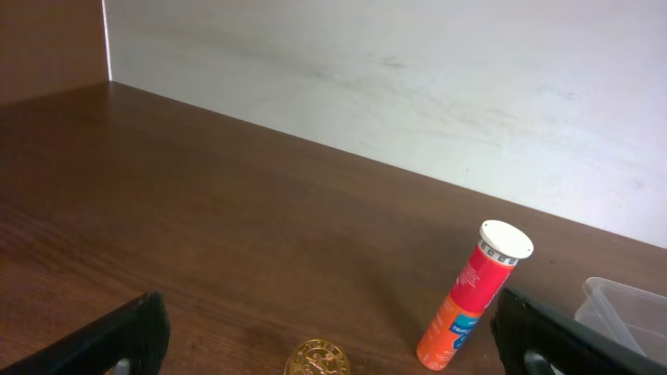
<question>gripper pushed 60 mm where it points... still short of the gold lid seen at (318, 358)?</question>
<answer>yes</answer>
<question>how far sideways is the container seen at (640, 321) from the tool tip
(in millimetres)</question>
<answer>254 mm to the right</answer>
<question>What planar nudge makes the fingers point straight at the gold lid seen at (318, 358) in millimetres?</question>
<answer>12 mm to the left, 161 mm down</answer>
